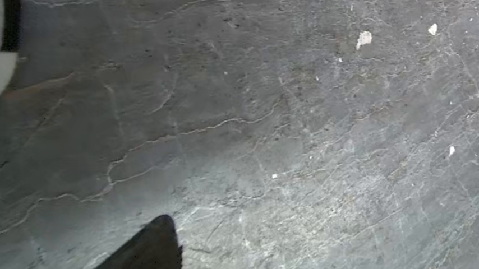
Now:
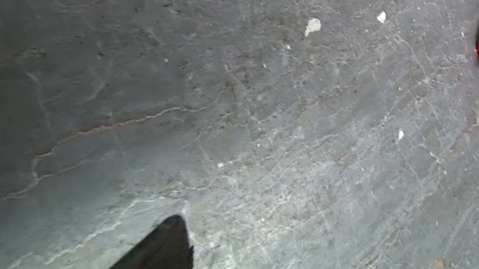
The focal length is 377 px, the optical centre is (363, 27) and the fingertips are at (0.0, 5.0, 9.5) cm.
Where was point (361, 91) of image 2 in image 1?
[412, 105]
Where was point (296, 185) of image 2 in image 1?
[346, 199]
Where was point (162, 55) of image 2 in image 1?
[222, 68]
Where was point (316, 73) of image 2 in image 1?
[366, 86]
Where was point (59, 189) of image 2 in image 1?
[130, 193]
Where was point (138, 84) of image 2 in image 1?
[200, 95]
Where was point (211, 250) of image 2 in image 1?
[265, 259]
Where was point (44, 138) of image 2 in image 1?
[117, 146]
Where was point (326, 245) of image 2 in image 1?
[376, 261]
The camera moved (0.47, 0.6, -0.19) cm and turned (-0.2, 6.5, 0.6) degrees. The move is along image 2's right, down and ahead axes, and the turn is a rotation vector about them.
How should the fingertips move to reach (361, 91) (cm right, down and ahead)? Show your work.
In image 1: (412, 105)
Lens distortion: small, but non-square pixels can throw off triangulation
Estimated depth ≈ 22.5 cm
Right of the camera ≈ -0.1 cm
Down from the camera ≈ 3.6 cm
From the fingertips = (right, down, depth) - fingertips = (-0.1, 3.6, 22.5) - (0.0, 5.0, 9.5) = (-0.1, -1.4, 13.0) cm
Between the fingers? no
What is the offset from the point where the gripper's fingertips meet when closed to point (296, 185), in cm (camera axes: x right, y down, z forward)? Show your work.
In image 1: (346, 199)
Lens distortion: small, but non-square pixels can throw off triangulation
Estimated depth ≈ 19.3 cm
Right of the camera ≈ -3.5 cm
Down from the camera ≈ 7.6 cm
From the fingertips = (right, down, depth) - fingertips = (-3.5, 7.6, 19.3) - (0.0, 5.0, 9.5) = (-3.5, 2.6, 9.8) cm
Between the fingers? no
